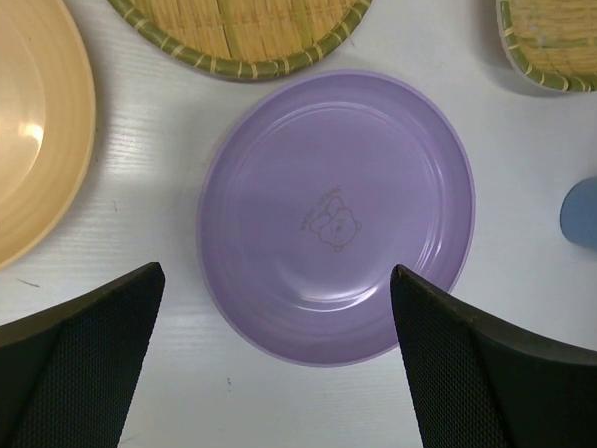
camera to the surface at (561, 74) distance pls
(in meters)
about 0.287 m

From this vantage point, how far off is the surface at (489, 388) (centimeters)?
about 7.4 cm

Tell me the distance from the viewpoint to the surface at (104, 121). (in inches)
about 8.9 in

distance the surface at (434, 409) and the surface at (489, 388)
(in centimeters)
about 3.2 cm

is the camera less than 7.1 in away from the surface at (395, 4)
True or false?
false

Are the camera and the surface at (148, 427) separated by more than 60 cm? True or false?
false

